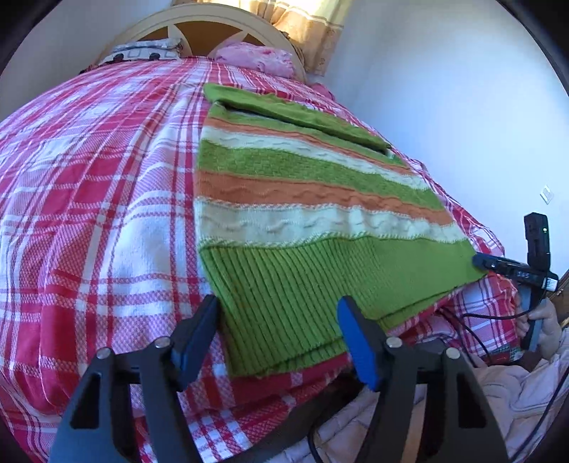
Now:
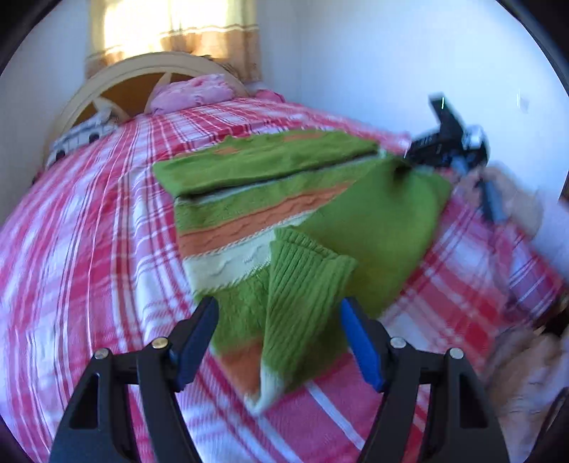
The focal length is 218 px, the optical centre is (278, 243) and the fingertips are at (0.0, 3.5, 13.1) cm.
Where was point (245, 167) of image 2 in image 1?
[275, 108]
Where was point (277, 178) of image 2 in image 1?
[296, 124]
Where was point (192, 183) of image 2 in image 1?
[231, 98]
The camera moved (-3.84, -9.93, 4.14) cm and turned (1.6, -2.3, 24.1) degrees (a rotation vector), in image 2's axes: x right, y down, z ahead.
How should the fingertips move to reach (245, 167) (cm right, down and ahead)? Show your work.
In image 1: (275, 108)
Lens distortion: too large to triangulate
Depth: about 30.4 cm
Right of the camera: about -4.9 cm
Down from the camera: about -11.1 cm
From the fingertips = (right, down, depth) - fingertips = (-4.9, -11.1, 30.4) - (0.0, 3.5, 13.1) = (-4.9, -14.6, 17.3) cm
Between the fingers? no
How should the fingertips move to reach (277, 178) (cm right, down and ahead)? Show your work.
In image 1: (296, 124)
Lens distortion: too large to triangulate
Depth: about 29.0 cm
Right of the camera: about -0.2 cm
Down from the camera: about -8.8 cm
From the fingertips = (right, down, depth) - fingertips = (-0.2, -8.8, 29.0) - (0.0, 3.5, 13.1) = (-0.2, -12.3, 15.9) cm
Between the fingers? no
